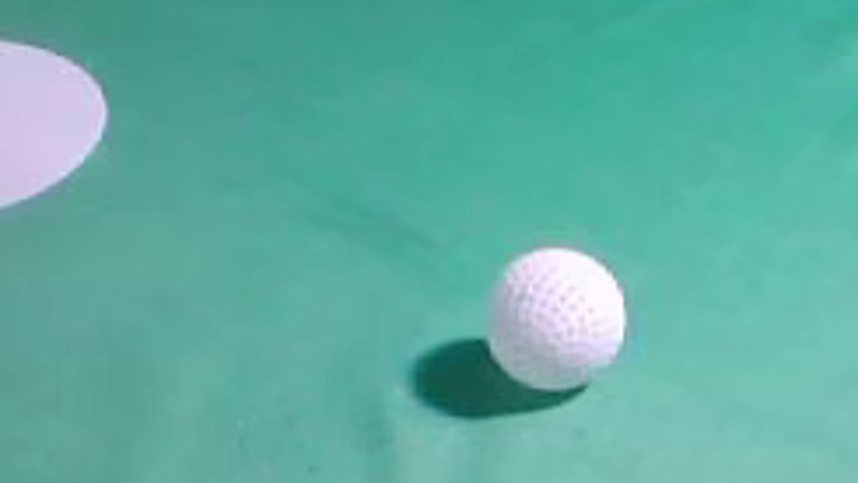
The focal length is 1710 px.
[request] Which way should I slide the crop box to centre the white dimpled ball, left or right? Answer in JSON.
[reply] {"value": "right"}
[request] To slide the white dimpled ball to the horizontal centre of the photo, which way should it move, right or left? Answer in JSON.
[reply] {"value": "left"}
